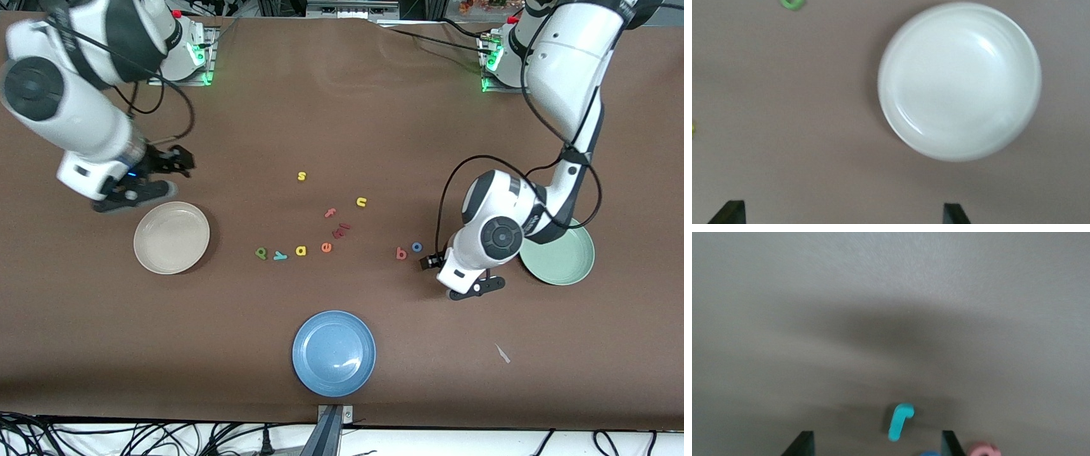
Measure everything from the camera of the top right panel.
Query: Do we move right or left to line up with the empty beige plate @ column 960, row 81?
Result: right
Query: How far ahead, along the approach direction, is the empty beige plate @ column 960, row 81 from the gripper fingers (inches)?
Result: 11
